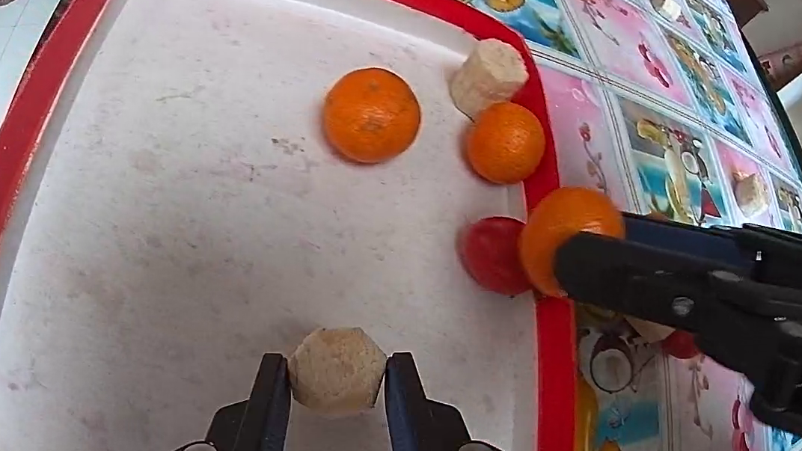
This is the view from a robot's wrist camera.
If the image is covered over from the bottom upward, is the beige hexagonal chunk hidden before the red tomato at pixel (x=490, y=255)?
1. yes
2. no
Answer: 1
A list of the two items meant to run from right to left was accidentally written left to right. Which item heads that mistaken list, the beige hexagonal chunk or the red tomato at pixel (x=490, y=255)?
1. the red tomato
2. the beige hexagonal chunk
Answer: 2
If y grows downward from the top of the photo, does the red tomato at pixel (x=490, y=255) have a smaller y than the beige hexagonal chunk?
1. no
2. yes
Answer: 2
If a laser pointer's dot moved from the red tomato at pixel (x=490, y=255) to the beige hexagonal chunk on a screen displaying this picture, would it travel left or right?
1. right
2. left
Answer: 2
